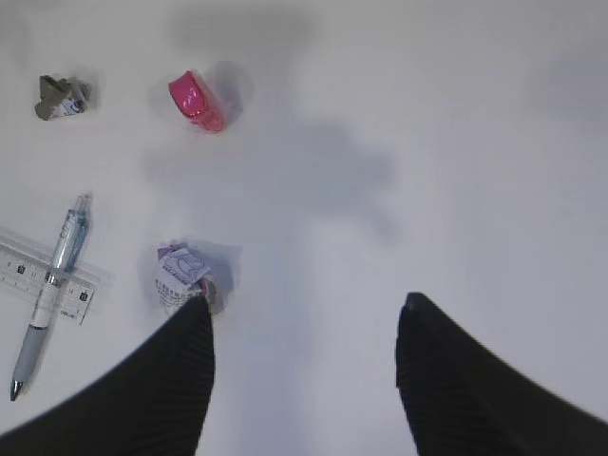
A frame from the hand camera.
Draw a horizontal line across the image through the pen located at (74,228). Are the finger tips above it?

no

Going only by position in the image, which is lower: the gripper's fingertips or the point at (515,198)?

the gripper's fingertips

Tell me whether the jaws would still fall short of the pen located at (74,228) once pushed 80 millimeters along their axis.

yes

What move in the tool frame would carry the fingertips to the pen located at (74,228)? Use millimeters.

left 154 millimeters, down 74 millimeters and forward 197 millimeters

